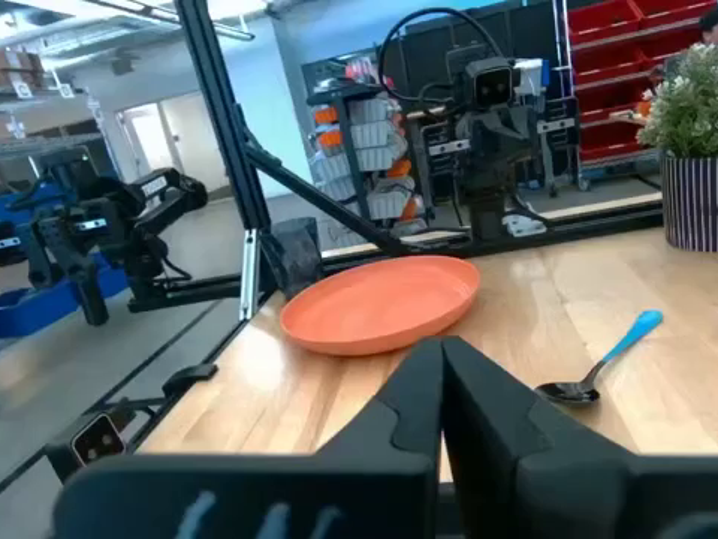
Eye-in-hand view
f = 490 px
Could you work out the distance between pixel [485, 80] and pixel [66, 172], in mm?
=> 690 millimetres
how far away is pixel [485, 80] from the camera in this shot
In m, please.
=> 0.547 metres
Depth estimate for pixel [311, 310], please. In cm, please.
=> 62.1 centimetres
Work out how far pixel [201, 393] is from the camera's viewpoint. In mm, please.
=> 534 millimetres
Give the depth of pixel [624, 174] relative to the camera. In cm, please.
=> 462.1 centimetres
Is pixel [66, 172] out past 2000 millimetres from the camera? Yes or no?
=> no
